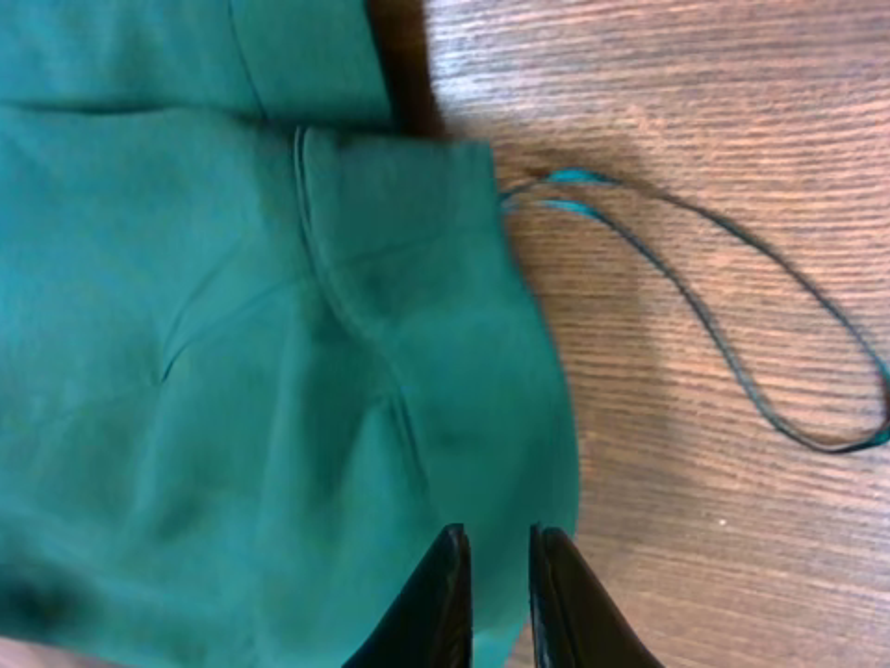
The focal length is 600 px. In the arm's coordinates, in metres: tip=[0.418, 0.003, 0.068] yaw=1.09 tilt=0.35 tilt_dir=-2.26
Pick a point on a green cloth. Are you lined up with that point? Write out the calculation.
Green cloth: at (245, 379)
Where the gripper would land: (612, 363)
Error right in the picture ≈ -0.115 m
Error up in the picture ≈ -0.016 m
Picture right, in the arm's axes = (cos(yaw), sin(yaw)) = (cos(1.09), sin(1.09)) = (0.462, 0.887)
Picture up, in the arm's axes = (-sin(yaw), cos(yaw)) = (-0.887, 0.462)
Move = error right × picture right + error up × picture up = -0.115 × (0.462, 0.887) + (-0.016) × (-0.887, 0.462) = (-0.039, -0.109) m
Goal = tip + move = (0.418, 0.003) + (-0.039, -0.109) = (0.379, -0.106) m
Length of the move = √((-0.039)² + (-0.109)²) = 0.116 m
Lined up (within 0.02 m)? 0.116 ≥ 0.02, so no
